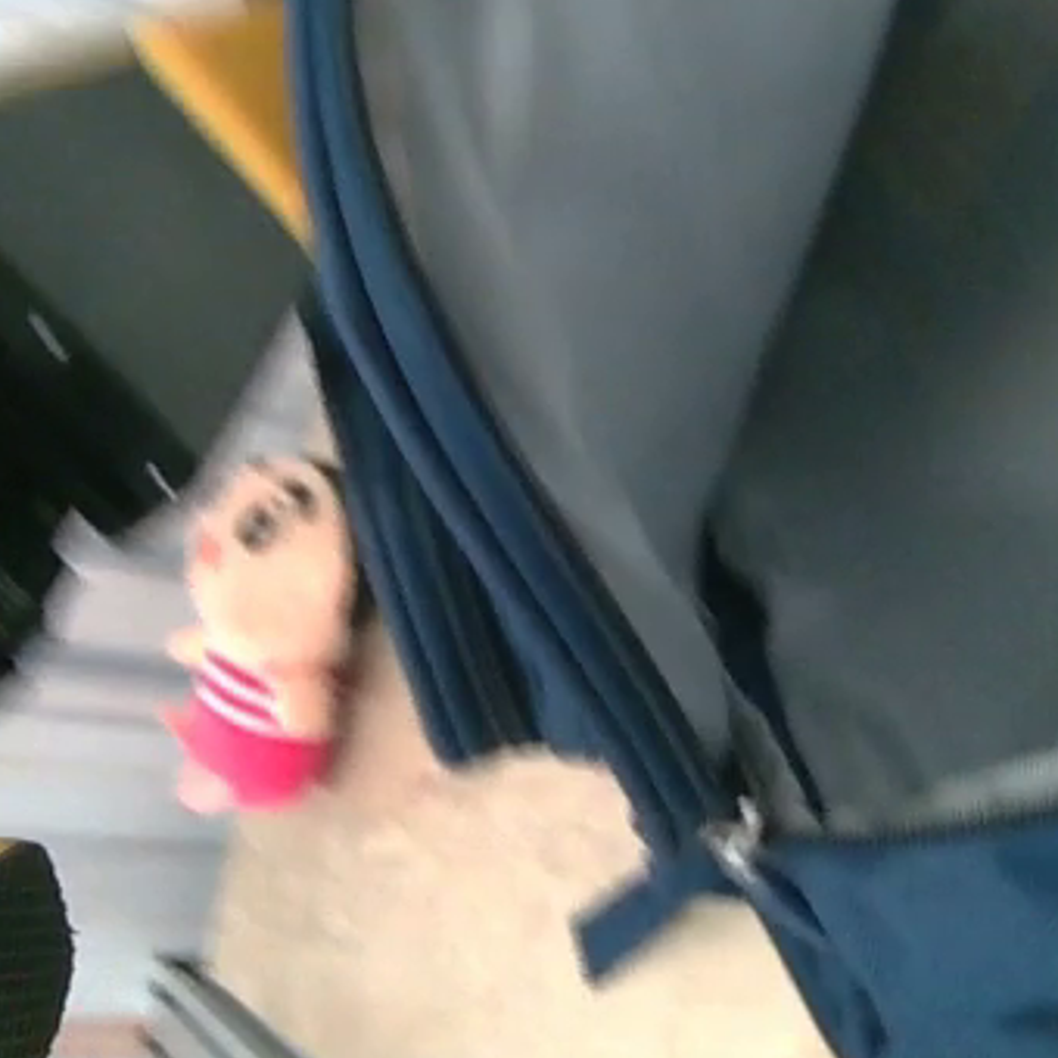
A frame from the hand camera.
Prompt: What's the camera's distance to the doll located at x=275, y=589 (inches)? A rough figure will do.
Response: 23 in.

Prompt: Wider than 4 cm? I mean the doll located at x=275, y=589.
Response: Yes.

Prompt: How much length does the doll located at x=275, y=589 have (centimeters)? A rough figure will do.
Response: 18 cm.

